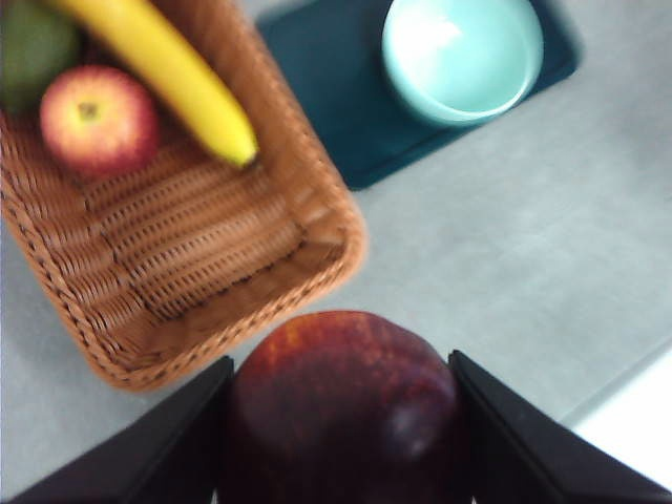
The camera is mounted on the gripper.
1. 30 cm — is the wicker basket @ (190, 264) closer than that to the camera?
No.
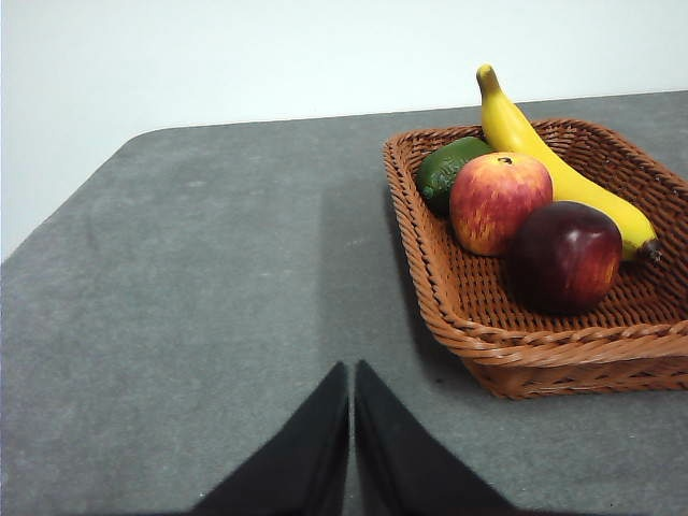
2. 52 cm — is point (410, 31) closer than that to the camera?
No.
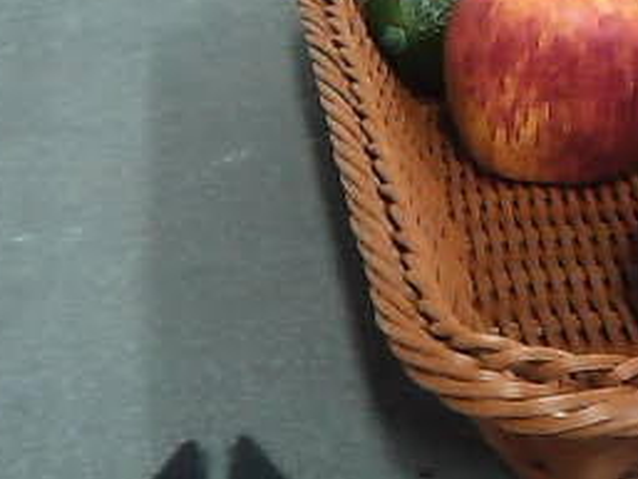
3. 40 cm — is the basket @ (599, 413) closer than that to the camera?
Yes.
